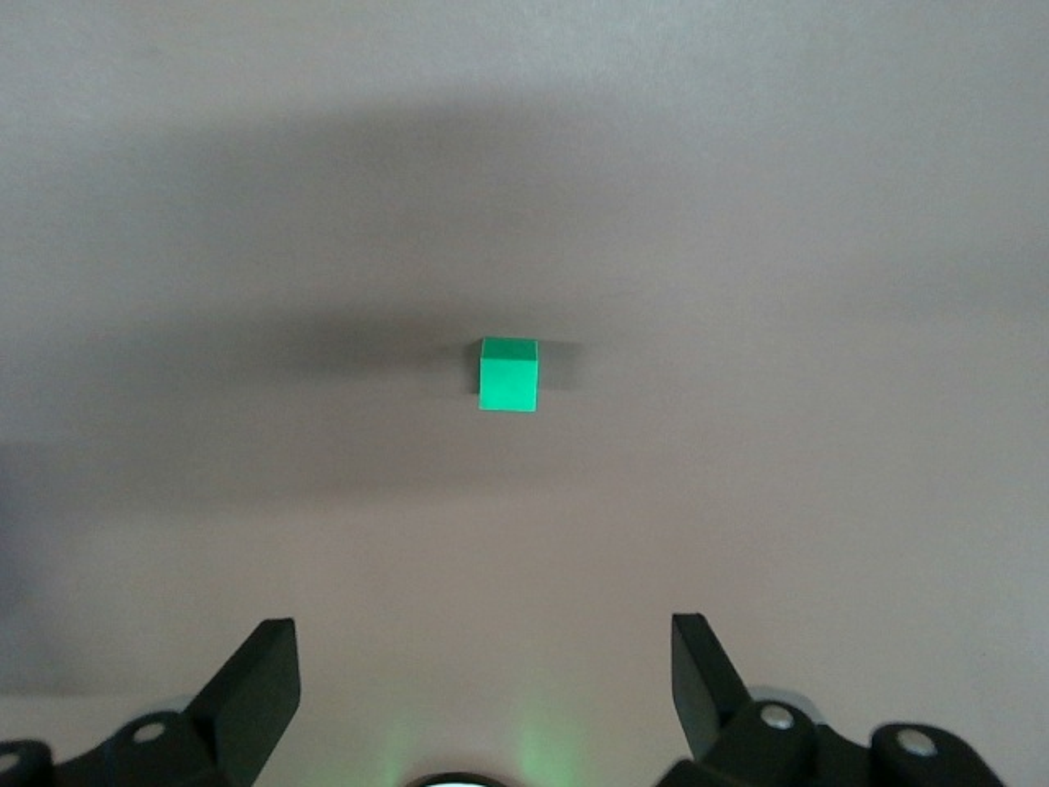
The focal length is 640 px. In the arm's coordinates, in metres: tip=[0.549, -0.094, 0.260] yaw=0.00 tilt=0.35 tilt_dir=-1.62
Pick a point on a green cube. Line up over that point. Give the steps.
Green cube: at (508, 359)
Spot straight below the gripper: (513, 302)
Gap right in the picture ≈ -0.003 m
Gap up in the picture ≈ -0.026 m
Picture right, in the arm's axes = (cos(yaw), sin(yaw)) = (cos(0.00), sin(0.00)) = (1.000, 0.000)
Picture up, in the arm's axes = (-sin(yaw), cos(yaw)) = (0.000, 1.000)
Move = gap right · picture right + gap up · picture up = -0.003 · (1.000, 0.000) + (-0.026) · (0.000, 1.000) = (-0.003, -0.026) m
Goal = tip + move = (0.549, -0.094) + (-0.003, -0.026) = (0.546, -0.120) m
Distance to move = √((-0.003)² + (-0.026)²) = 0.026 m
Lined up before the move (within 0.02 m)? 0.026 ≥ 0.02, so no
